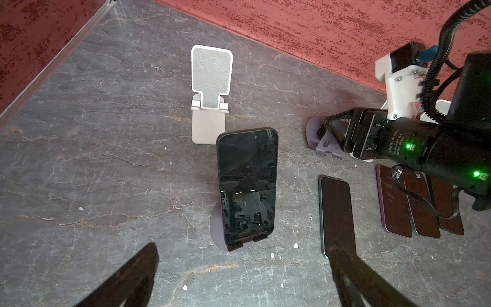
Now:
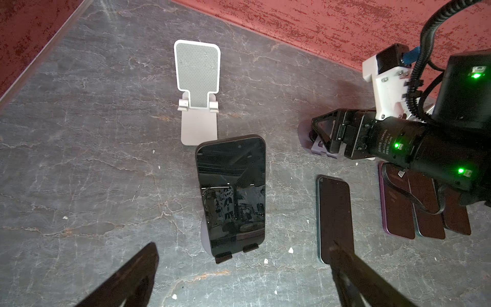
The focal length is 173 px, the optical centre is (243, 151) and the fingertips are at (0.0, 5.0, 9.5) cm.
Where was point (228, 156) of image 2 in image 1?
[241, 150]
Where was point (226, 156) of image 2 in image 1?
[240, 149]
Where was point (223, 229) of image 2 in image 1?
[231, 224]
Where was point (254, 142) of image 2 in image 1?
[268, 134]
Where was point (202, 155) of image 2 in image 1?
[222, 143]
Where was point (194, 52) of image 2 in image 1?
[209, 56]
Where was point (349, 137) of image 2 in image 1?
[359, 137]
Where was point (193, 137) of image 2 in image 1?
[203, 136]
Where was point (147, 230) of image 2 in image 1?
[159, 222]
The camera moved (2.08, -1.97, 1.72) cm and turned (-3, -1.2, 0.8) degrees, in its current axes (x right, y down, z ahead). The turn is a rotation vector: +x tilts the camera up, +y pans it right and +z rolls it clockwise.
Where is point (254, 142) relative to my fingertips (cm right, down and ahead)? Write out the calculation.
In image 1: (268, 134)
Lens distortion: small, but non-square pixels can throw off triangulation
Estimated depth: about 17.1 cm
Right of the camera = (x - centre x) * depth / focal length = (254 - 243) * 17.1 / 173 = 1.1 cm
Down from the camera = (y - centre y) * depth / focal length = (142 - 151) * 17.1 / 173 = -0.9 cm
From the fingertips = (right, down, depth) - fingertips = (1.1, -0.9, 17.1) - (0.0, 5.0, 9.5) = (1.1, -5.9, 7.6) cm
Would the fingertips close on that exact spot? no
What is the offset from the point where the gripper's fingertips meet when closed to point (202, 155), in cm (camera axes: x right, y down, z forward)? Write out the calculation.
In image 1: (222, 143)
Lens distortion: small
Corrected for the turn = (222, 143) rotated by (3, 1.2, -0.8) degrees = (225, 134)
Parallax in x = 225 - 202 = 23 px
Pixels from centre = 225 - 243 = -18 px
Depth = (focal length * move right - pixels from centre * move ahead) / parallax = (173 * 2.08 - (-18) * 1.72) / 23 = (359.84 - (-30.96)) / 23 = 390.8 / 23 = 17.0 cm
Right of the camera = (x - centre x) * depth / focal length = (202 - 243) * 17.0 / 173 = -4.0 cm
Down from the camera = (y - centre y) * depth / focal length = (155 - 151) * 17.0 / 173 = 0.4 cm
From the fingertips = (right, down, depth) - fingertips = (-4.0, 0.4, 17.0) - (0.0, 5.0, 9.5) = (-4.0, -4.6, 7.5) cm
Would the fingertips close on that exact spot? no
